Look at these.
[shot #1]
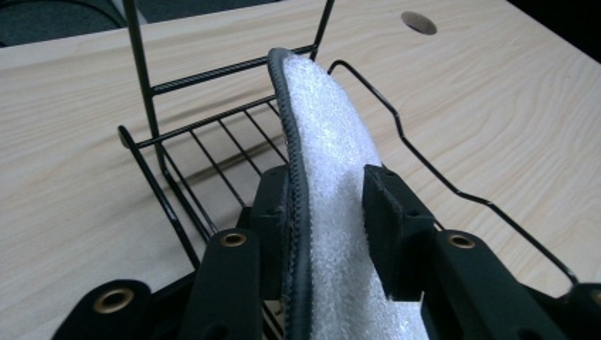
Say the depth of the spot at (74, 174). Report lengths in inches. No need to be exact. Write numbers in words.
Seven inches.
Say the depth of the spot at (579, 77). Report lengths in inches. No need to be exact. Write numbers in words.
Sixteen inches.
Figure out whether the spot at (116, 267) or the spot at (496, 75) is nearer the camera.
The spot at (116, 267).
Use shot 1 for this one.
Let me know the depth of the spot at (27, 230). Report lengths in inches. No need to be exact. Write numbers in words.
Six inches.
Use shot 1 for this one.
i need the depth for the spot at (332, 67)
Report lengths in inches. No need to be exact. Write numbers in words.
Ten inches.
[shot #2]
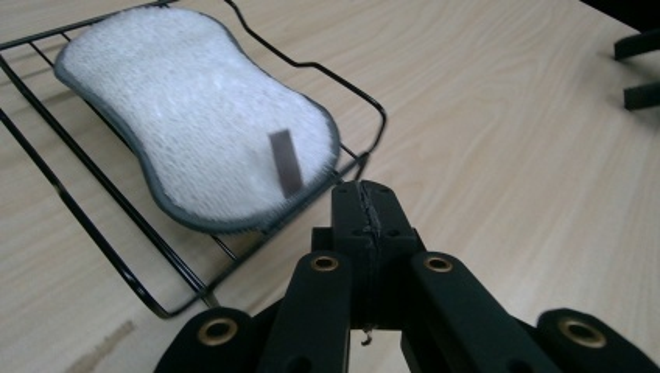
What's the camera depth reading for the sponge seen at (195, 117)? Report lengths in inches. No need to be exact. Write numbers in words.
Seven inches.
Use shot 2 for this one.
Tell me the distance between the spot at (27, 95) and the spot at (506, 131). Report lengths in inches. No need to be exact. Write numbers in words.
Fourteen inches.
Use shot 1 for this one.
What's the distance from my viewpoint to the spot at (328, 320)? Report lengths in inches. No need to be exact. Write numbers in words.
Three inches.
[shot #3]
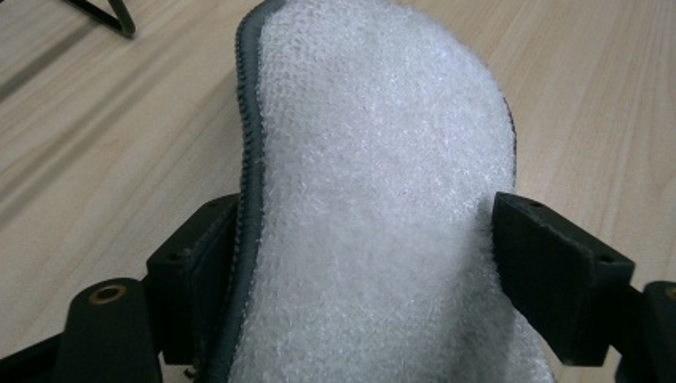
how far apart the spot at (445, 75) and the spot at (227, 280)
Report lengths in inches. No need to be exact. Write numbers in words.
Three inches.
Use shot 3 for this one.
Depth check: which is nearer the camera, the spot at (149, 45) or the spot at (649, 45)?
The spot at (149, 45).
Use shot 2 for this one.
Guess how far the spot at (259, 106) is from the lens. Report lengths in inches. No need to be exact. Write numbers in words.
Seven inches.
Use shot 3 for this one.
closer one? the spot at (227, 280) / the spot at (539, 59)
The spot at (227, 280).
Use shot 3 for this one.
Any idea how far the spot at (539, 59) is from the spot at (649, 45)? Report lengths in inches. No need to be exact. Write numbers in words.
Two inches.
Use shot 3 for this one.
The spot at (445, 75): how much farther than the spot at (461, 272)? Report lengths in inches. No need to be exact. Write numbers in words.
One inch.
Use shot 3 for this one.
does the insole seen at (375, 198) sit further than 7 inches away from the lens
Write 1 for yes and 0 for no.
0
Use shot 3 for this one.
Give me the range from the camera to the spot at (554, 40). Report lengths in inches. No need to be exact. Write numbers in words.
Six inches.
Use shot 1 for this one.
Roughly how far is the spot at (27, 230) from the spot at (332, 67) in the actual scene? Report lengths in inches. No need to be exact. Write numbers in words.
Nine inches.
